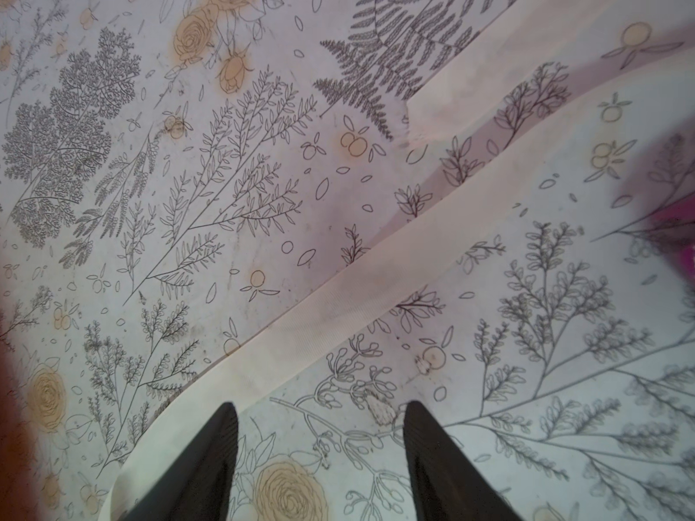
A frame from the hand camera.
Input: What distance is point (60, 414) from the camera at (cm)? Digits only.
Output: 17.9
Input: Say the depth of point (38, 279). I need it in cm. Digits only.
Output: 18.8
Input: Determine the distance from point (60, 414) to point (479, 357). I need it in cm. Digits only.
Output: 25.7
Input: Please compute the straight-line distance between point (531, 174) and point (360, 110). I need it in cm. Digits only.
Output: 7.6
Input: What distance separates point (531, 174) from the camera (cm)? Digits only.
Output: 12.2
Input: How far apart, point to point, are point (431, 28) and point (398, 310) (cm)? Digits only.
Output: 11.8
